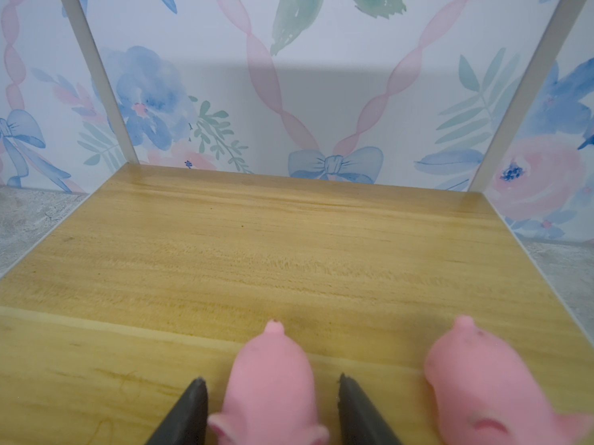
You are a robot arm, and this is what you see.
From the end effector fingertips to the pink pig @ (x=273, y=437) it is 0.8in.
